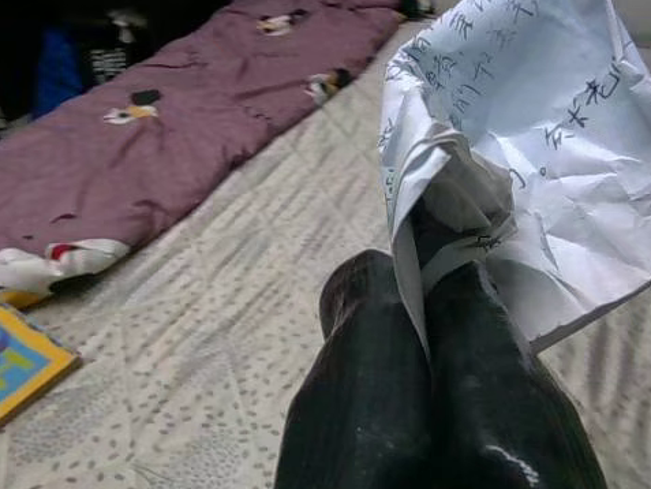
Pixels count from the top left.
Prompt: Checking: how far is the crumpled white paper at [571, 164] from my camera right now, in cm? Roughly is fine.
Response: 11 cm

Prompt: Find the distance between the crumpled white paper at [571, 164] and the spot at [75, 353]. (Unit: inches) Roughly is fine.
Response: 22 in

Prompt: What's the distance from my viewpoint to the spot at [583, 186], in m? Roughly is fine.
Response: 0.11 m

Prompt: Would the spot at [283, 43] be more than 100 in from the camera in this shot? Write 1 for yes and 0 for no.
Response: 0

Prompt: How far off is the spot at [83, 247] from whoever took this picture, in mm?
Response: 651 mm

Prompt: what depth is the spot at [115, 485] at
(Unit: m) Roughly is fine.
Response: 0.46 m

